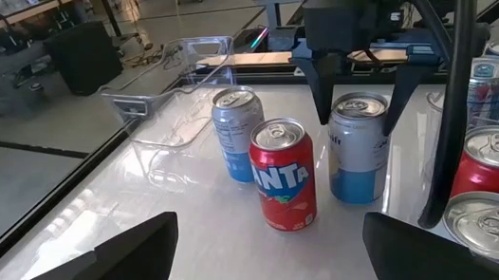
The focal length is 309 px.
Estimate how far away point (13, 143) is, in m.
2.77
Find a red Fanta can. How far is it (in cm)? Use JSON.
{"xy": [285, 176], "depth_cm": 29.5}
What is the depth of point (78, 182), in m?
0.52
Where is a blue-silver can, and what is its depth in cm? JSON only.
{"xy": [237, 133], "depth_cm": 38.5}
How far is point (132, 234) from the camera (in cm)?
8.4
